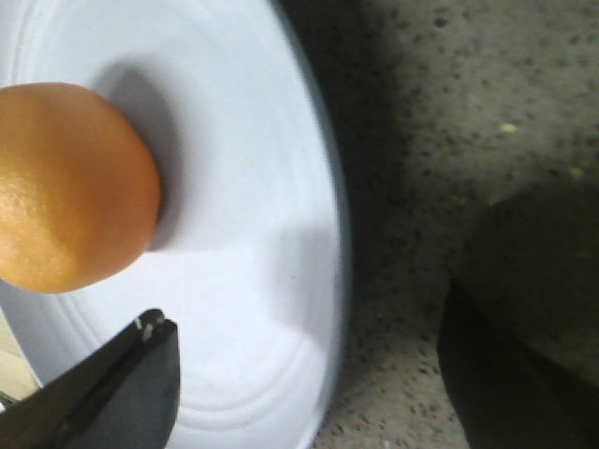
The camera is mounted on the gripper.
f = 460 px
nearer of the spot at pixel (302, 431) and the spot at pixel (154, 305) = the spot at pixel (302, 431)
camera-to-spot at pixel (574, 119) distance = 0.10 m
depth at the spot at pixel (24, 93) = 0.15 m
the spot at pixel (524, 368) depth value = 0.08 m
the spot at pixel (259, 190) depth value = 0.15 m
depth to the spot at pixel (408, 281) = 0.13 m
